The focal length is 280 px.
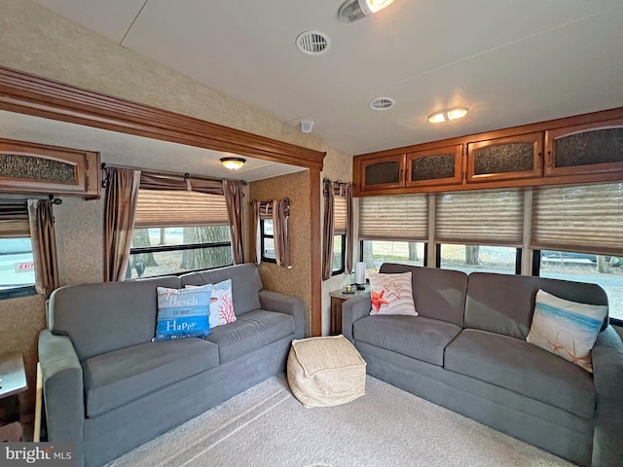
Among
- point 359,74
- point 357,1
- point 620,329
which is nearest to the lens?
point 357,1

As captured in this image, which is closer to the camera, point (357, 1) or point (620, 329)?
point (357, 1)

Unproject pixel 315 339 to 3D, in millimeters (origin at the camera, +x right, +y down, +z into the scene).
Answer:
(42, 1016, 2693)

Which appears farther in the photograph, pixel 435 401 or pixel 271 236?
pixel 271 236

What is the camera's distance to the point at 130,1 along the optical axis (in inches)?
55.9

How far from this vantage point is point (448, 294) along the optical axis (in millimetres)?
2846

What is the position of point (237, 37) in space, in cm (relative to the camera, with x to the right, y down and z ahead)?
(-43, -114, 163)

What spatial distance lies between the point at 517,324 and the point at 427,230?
1379 millimetres

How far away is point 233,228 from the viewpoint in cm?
345

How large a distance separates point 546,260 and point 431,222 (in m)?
1.15

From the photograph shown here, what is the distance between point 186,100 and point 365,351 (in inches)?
104

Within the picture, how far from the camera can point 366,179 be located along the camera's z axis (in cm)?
359

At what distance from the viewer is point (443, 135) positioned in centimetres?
283

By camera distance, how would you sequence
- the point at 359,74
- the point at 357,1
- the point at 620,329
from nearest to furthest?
the point at 357,1
the point at 359,74
the point at 620,329

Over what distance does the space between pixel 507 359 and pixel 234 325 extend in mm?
2209

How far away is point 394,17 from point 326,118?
1238 mm

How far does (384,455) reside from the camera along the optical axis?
1.78 m

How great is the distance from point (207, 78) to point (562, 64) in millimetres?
2300

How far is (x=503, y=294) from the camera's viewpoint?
8.40 feet

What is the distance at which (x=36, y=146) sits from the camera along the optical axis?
178cm

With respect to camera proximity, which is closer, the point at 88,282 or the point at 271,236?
the point at 88,282

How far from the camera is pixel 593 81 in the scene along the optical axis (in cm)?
181

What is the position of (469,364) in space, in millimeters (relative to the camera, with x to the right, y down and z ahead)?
(1185, 981, 2098)
